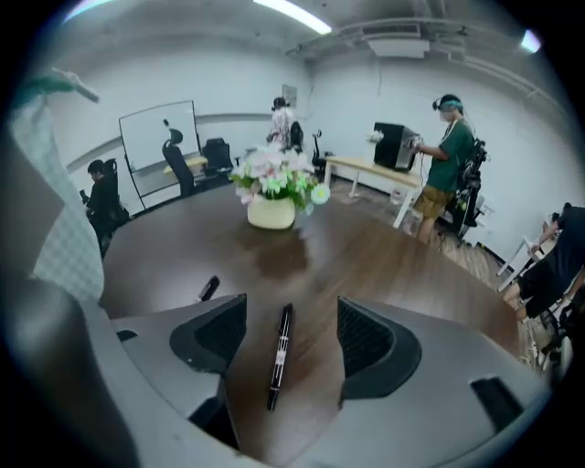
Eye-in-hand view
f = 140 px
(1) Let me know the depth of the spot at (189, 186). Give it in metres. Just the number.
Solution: 1.36
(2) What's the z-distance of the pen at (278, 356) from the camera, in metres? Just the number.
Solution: 0.14
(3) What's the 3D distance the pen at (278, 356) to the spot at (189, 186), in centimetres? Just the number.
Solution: 183
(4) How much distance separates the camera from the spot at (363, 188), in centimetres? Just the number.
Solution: 272
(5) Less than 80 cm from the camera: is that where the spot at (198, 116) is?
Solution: No.
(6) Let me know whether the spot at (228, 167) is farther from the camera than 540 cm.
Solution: No.
